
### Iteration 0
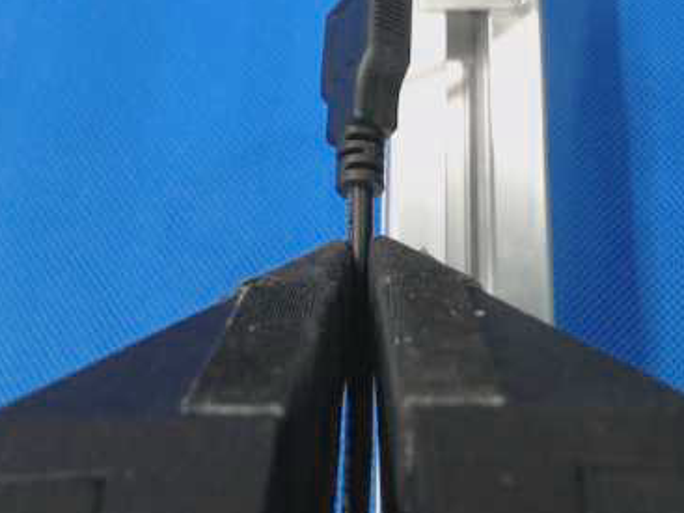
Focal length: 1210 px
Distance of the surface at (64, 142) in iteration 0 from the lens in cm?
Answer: 25.2 cm
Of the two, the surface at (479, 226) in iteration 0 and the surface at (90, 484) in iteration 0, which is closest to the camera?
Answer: the surface at (90, 484) in iteration 0

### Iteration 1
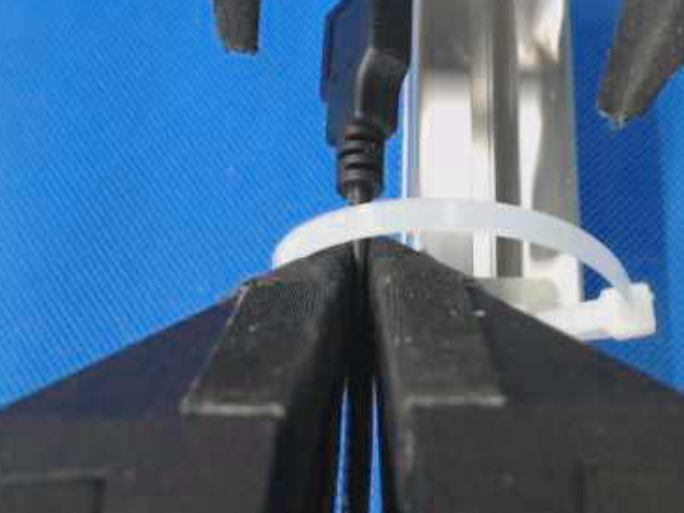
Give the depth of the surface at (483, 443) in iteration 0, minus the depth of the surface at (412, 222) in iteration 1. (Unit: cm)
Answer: -6.2 cm
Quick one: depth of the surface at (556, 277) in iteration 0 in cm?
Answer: 24.0 cm
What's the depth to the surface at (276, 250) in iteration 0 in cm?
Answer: 24.3 cm
